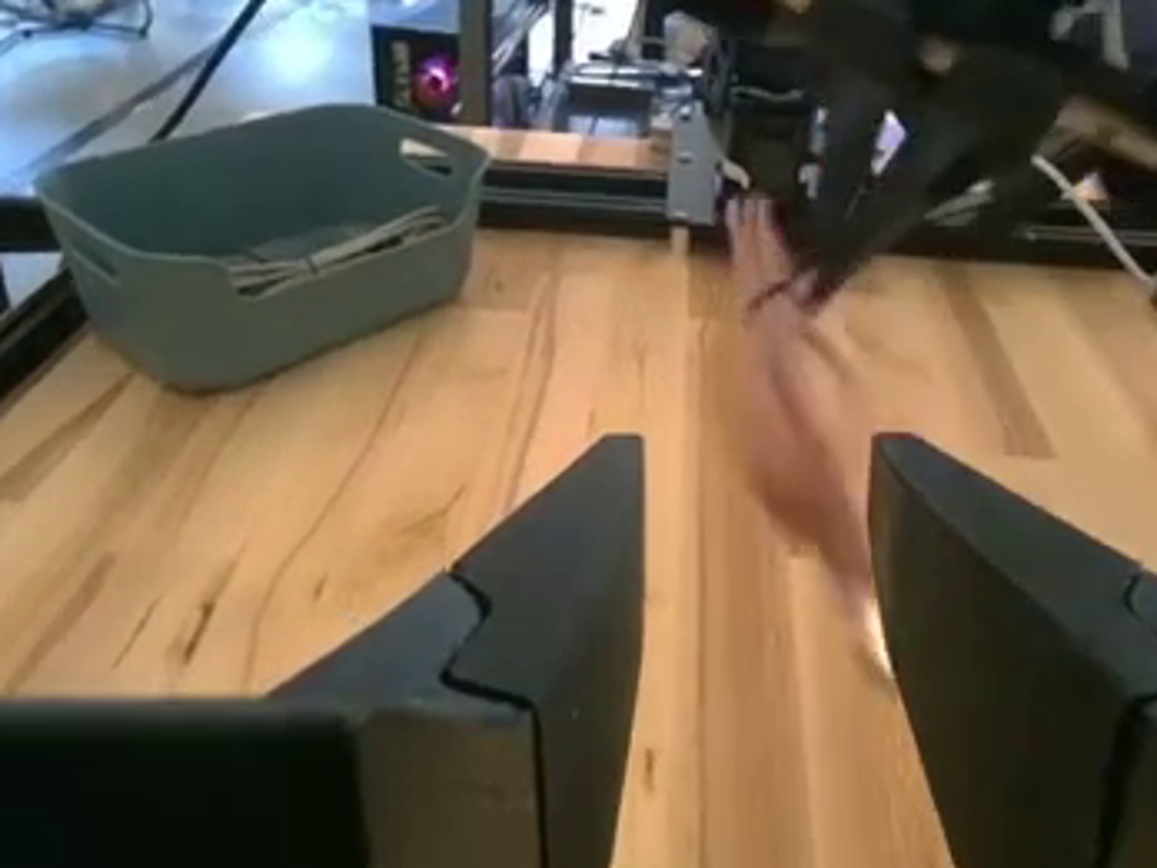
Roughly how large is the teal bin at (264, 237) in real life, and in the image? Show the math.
Physical size ≈ 19.9 cm
Opposite edges: (81, 292), (476, 200)
Size in the image = √((476 - 81)² + (292 - 200)²) = 406 px
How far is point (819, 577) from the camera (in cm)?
42.7
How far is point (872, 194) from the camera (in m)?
0.286
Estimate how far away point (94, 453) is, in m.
0.466
